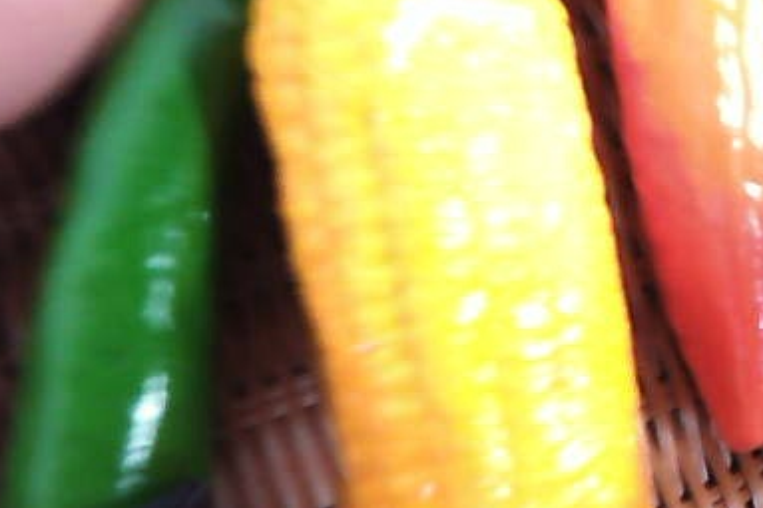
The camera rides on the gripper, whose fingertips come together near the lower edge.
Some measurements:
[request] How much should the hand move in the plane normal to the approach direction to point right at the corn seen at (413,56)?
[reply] Translate 1.1cm to the left and 5.7cm up.
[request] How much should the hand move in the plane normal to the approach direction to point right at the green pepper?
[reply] Translate 5.4cm to the left and 0.7cm up.
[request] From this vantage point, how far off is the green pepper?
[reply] It's about 12.7cm away.
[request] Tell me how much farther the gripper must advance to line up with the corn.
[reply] Approx. 1.6cm.
